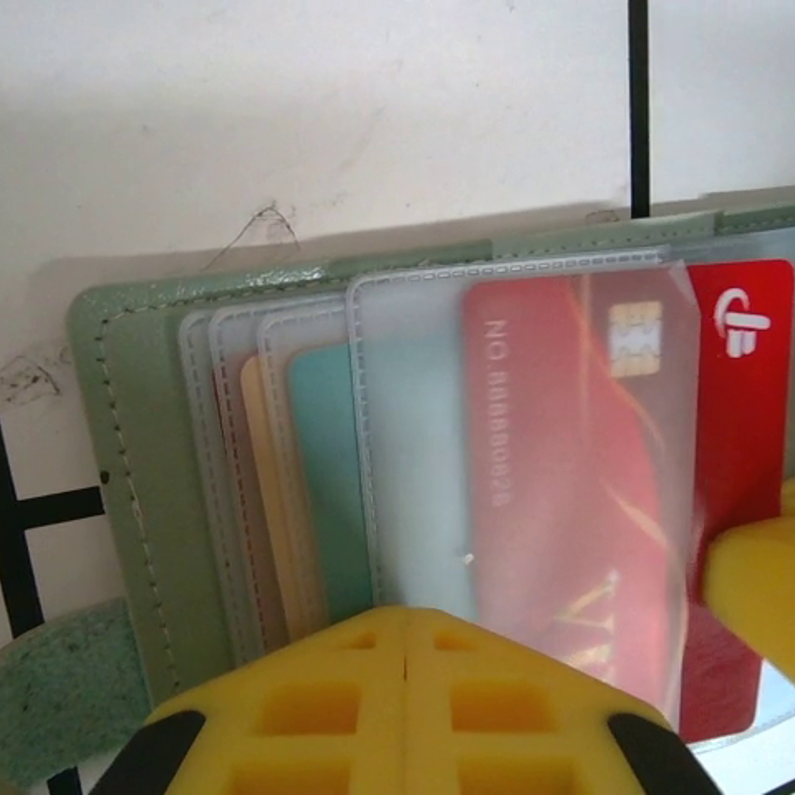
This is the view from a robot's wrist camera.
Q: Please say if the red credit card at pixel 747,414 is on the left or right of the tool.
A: right
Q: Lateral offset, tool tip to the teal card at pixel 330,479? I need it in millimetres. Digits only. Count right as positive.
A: -10
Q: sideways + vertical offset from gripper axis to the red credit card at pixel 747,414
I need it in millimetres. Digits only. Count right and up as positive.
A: [54, 25]
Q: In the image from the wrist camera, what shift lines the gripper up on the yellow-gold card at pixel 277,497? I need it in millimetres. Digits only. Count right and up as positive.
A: [-17, 23]
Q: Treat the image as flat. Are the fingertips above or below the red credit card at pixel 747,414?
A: below
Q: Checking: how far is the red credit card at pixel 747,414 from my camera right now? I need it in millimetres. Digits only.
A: 103
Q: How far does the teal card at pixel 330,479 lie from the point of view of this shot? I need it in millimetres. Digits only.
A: 87
